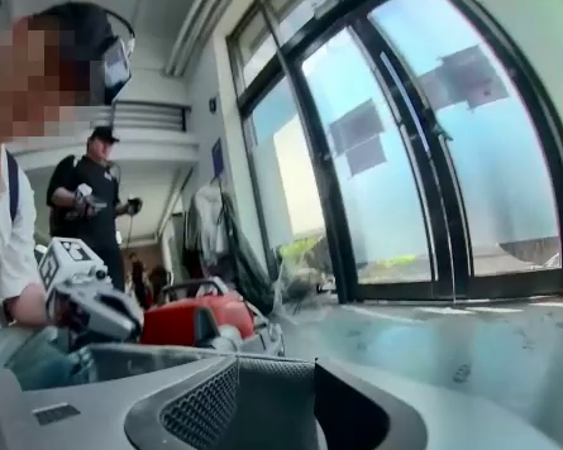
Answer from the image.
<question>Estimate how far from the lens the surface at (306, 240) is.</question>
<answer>180 cm</answer>
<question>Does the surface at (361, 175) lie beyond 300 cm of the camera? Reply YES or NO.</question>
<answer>NO</answer>
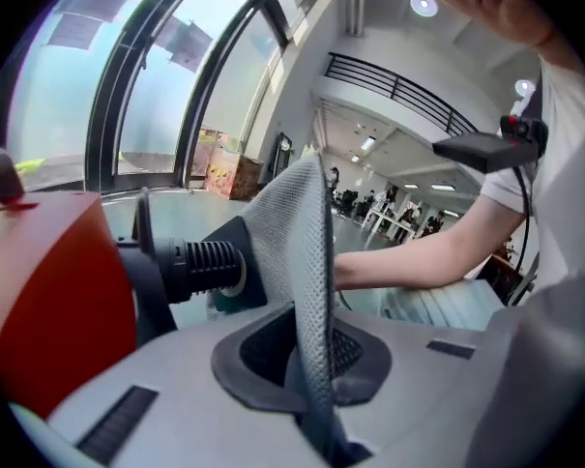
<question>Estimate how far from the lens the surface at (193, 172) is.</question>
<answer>139 cm</answer>
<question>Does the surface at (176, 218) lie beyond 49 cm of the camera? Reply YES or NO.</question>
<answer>YES</answer>
